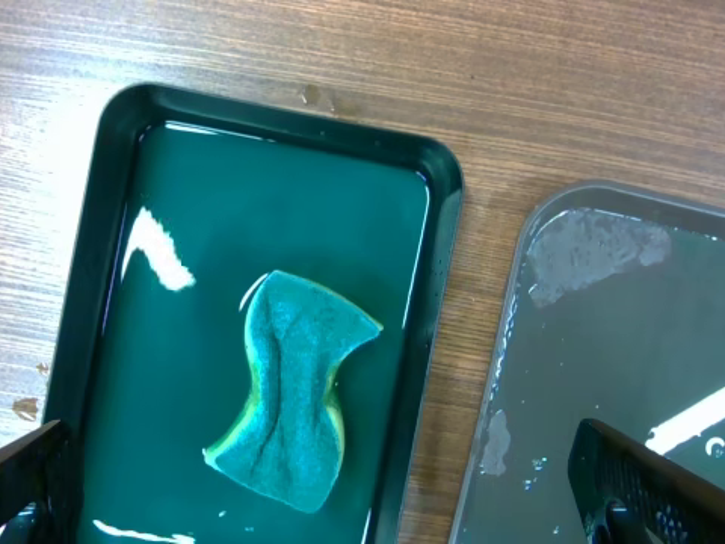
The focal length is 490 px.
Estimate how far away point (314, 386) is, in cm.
25.6
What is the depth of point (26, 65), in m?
0.283
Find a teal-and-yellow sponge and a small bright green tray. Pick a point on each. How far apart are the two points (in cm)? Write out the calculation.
Teal-and-yellow sponge: at (289, 395), depth ≈ 25.5 cm
Small bright green tray: at (101, 244), depth ≈ 26.8 cm
Offset across the image ≈ 13.1 cm
Depth offset = 26.8 − 25.5 = 1.3 cm
Total distance = √(offset across the image² + depth offset²) = √(13.1² + 1.3²) = 13.2 cm
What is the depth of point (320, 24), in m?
0.288
